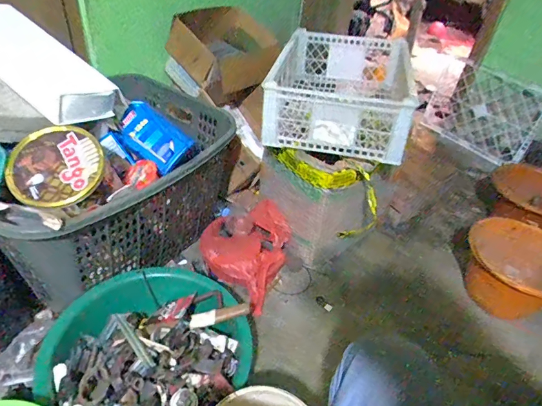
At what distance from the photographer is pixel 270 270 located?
0.968 metres

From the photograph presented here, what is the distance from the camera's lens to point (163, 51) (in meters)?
1.193

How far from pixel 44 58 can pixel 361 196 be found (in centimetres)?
70.1

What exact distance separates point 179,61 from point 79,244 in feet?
2.248

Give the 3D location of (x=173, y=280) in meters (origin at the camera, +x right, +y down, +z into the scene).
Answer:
(-0.206, 0.162, 0.822)

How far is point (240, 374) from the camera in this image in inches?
27.78

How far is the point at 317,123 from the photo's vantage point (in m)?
0.840

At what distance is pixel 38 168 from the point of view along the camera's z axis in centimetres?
62.7

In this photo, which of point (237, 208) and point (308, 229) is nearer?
point (308, 229)

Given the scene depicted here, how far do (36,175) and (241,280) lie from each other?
0.493 metres

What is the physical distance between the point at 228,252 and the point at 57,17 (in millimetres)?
687

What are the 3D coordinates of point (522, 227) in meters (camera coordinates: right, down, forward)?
(0.612, 0.060, 0.952)

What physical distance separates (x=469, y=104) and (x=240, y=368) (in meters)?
1.286

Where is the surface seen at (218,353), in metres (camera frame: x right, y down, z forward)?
(-0.095, 0.273, 0.710)

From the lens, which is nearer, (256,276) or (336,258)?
(256,276)

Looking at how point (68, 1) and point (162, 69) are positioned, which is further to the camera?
point (162, 69)

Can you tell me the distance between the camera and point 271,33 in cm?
114.6

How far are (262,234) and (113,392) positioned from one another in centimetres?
49.7

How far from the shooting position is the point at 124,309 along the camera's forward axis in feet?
2.661

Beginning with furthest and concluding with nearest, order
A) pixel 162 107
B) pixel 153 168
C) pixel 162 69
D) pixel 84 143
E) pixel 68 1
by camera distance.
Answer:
pixel 162 69, pixel 162 107, pixel 68 1, pixel 153 168, pixel 84 143

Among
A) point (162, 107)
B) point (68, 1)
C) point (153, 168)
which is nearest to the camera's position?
point (153, 168)

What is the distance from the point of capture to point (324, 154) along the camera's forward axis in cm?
86.9

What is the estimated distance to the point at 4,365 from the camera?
731mm
